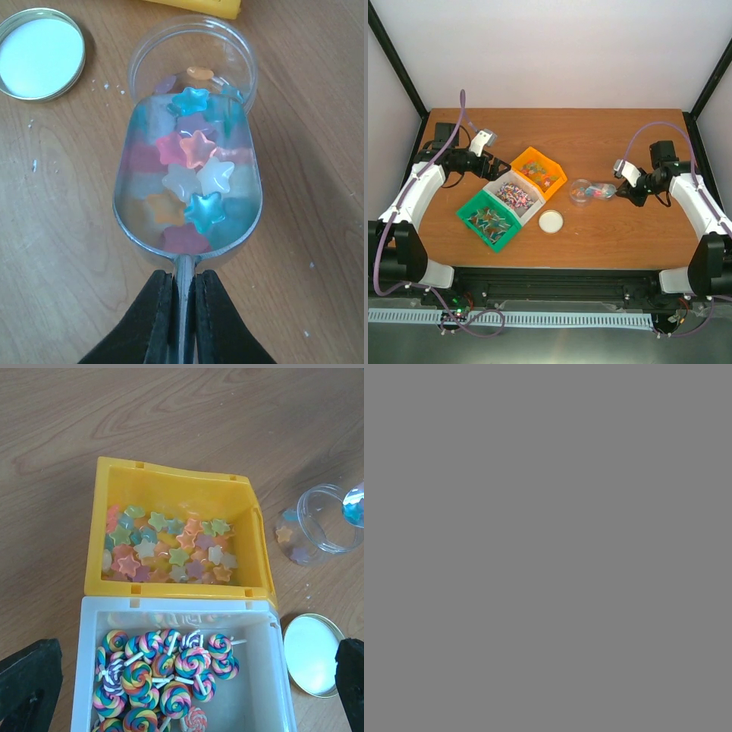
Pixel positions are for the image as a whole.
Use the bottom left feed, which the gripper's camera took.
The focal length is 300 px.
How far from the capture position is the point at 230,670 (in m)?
0.27

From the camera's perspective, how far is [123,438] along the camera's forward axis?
36.3 centimetres

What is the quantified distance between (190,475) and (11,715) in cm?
22.6

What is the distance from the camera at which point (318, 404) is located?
0.51m

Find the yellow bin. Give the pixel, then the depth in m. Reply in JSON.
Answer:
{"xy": [178, 485], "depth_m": 0.278}

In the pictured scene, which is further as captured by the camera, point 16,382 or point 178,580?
point 16,382

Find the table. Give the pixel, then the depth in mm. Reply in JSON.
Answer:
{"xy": [185, 429], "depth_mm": 397}

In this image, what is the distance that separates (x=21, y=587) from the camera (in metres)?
0.27

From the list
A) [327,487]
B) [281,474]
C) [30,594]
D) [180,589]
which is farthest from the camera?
[281,474]

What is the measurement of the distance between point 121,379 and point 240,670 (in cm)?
39.1

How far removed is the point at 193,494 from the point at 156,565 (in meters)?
0.08

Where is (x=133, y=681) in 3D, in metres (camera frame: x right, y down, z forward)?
(-0.038, 0.103, 0.233)

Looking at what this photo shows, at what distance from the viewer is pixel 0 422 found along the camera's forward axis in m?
0.33

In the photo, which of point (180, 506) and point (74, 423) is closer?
point (180, 506)

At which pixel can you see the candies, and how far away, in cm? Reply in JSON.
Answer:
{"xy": [170, 553], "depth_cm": 30.9}

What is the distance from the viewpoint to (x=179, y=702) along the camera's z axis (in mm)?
241

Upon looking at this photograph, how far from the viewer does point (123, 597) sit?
0.21m

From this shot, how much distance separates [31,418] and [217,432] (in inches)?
9.08

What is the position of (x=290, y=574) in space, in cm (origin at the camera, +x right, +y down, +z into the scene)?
(13.0, 2.9, 34.9)

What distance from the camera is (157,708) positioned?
244 millimetres
